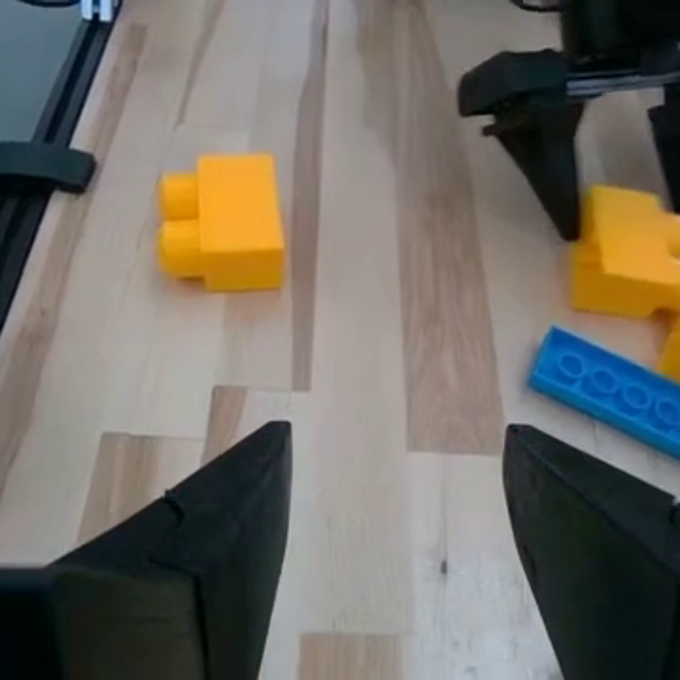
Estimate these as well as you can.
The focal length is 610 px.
Input: How far must the jaws travel forward to reach the level of the yellow block at 626,255? Tell me briefly.
Output: Estimated 21.0 centimetres.
Input: Where does the yellow block at 626,255 sit laterally compared with the fingertips? Tell me briefly.
Output: About 13.3 centimetres right, I think.
